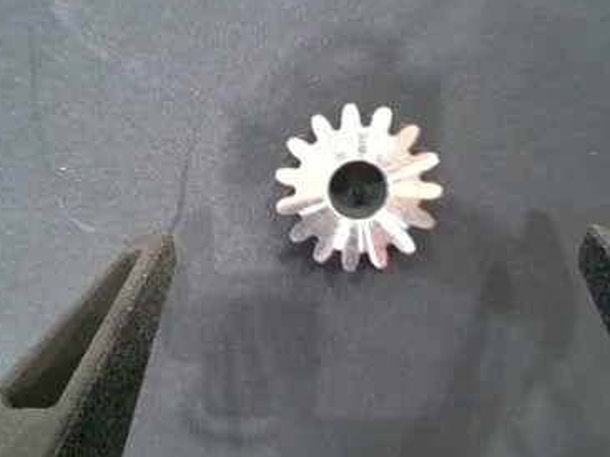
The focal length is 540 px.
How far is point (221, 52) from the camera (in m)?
0.152
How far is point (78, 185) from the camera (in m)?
0.163
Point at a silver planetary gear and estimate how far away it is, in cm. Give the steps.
Pixel: (359, 193)
Opposite edges: (295, 187), (441, 187)
Size in the image = 441 - 295 = 146 px
Real size ≈ 3.8 cm
Depth = focal length * real size / size in the image = 540 * 3.8 / 146 = 14.1 cm
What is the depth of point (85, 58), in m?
0.153
